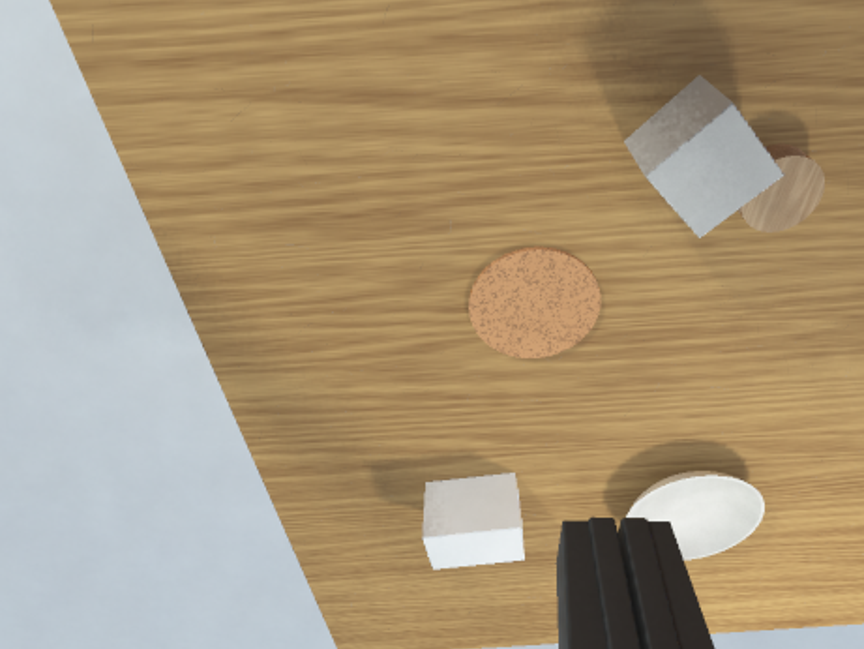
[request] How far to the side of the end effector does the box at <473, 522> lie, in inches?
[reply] Left by 1.6 in
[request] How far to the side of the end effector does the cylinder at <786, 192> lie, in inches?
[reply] Right by 6.3 in
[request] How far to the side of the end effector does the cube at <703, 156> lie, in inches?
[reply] Right by 3.5 in
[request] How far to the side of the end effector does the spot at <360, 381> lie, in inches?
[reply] Left by 5.0 in
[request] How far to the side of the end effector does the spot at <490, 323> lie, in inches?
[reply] Left by 1.0 in
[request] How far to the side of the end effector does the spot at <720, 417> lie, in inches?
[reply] Right by 6.9 in
